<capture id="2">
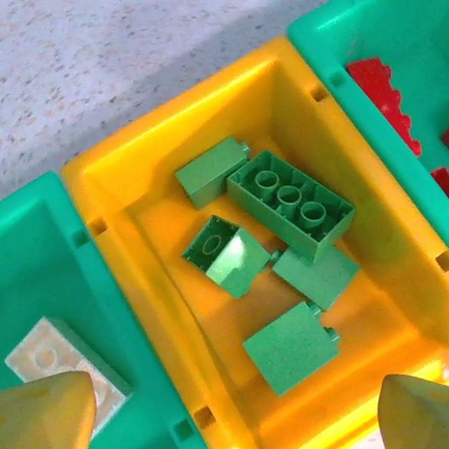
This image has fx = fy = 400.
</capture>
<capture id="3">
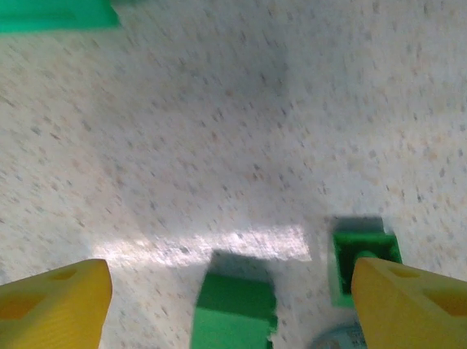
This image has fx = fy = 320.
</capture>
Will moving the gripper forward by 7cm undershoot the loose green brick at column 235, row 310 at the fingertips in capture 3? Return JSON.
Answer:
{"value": false}
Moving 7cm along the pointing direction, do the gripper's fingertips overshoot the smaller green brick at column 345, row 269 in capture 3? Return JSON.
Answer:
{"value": true}
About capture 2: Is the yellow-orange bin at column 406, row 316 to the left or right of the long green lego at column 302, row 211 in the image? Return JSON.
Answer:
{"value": "right"}
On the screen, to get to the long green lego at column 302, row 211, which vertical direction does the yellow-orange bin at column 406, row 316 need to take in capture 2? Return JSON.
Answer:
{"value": "up"}
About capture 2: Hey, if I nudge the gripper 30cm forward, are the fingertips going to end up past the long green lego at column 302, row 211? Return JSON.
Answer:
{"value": true}
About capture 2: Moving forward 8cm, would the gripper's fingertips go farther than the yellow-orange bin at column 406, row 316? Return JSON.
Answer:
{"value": false}
